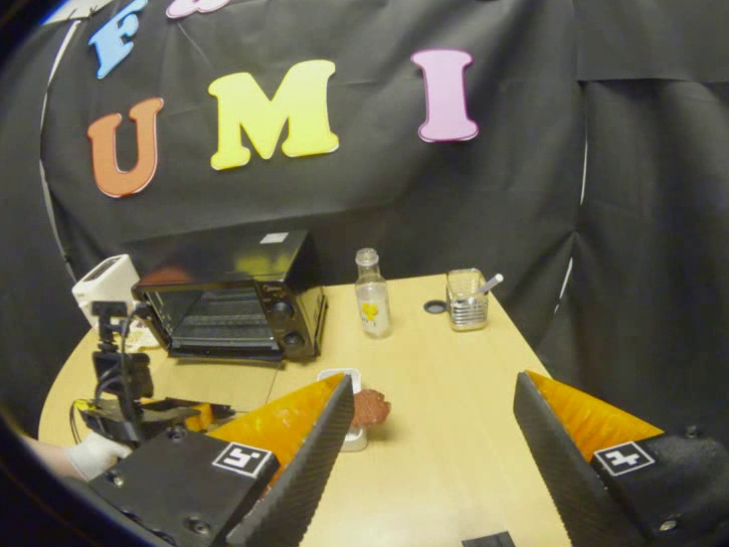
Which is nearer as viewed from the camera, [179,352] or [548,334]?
[179,352]

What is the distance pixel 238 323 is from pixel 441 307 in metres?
0.435

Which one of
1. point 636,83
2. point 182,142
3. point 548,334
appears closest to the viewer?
point 636,83

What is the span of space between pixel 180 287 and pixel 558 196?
974 millimetres

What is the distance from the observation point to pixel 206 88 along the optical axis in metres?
0.665

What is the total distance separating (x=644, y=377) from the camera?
0.551 m

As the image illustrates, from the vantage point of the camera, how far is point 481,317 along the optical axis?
23.23 inches

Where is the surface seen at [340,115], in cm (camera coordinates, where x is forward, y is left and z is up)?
(72.5, 7.8, 44.8)

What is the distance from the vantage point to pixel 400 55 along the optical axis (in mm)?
647

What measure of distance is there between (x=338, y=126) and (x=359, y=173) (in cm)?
15.2

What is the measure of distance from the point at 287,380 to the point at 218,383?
152 mm

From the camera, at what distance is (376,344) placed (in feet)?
2.010

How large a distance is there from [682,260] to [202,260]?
1010mm

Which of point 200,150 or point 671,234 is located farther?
point 200,150

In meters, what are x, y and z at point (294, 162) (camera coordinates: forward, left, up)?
(0.777, 0.192, 0.319)

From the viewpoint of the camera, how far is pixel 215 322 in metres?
0.625

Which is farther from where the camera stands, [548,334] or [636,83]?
[548,334]

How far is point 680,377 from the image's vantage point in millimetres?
427

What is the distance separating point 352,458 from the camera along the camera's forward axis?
378mm

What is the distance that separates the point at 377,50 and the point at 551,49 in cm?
50.3

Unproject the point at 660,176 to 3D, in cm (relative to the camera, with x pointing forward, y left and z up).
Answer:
(44.7, -63.2, 23.8)

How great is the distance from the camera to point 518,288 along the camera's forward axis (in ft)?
3.036

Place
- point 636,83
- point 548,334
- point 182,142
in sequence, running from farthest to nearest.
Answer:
point 548,334, point 182,142, point 636,83
